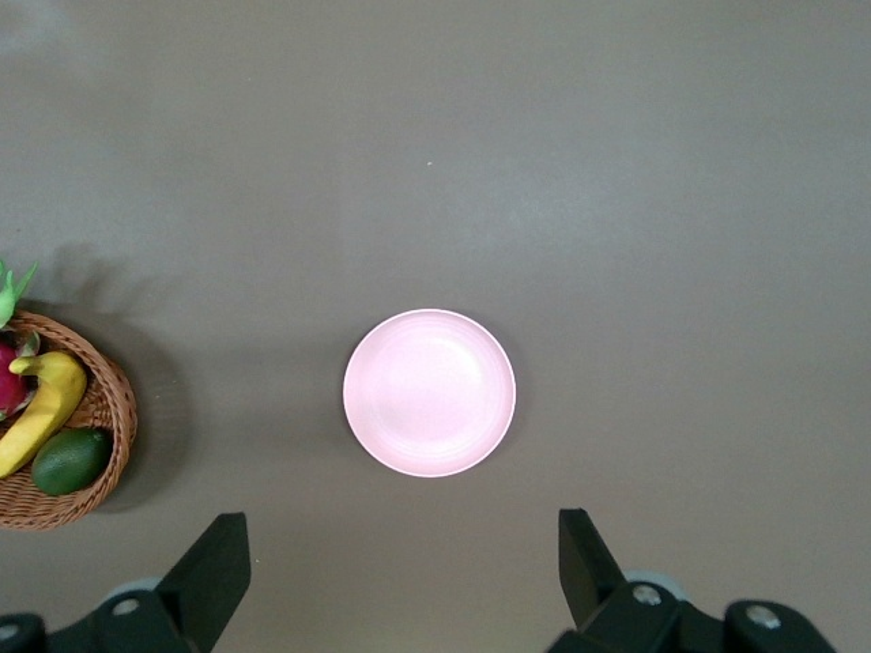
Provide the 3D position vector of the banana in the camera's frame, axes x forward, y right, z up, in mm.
(550, -397, -52)
